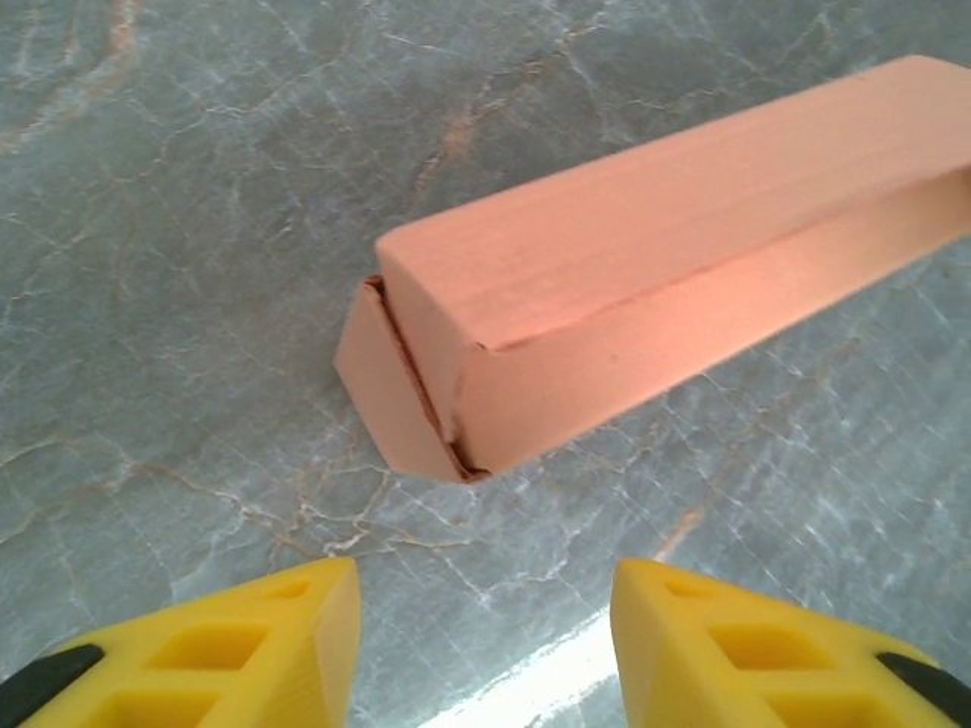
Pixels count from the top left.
wrist view, fingers at the box seen at x=653, y=273, up or down?
up
how much further does the gripper need to advance to be level with the box seen at x=653, y=273
[cm]
1.9
I'm aiming for the box seen at x=653, y=273: left or right from here?
right
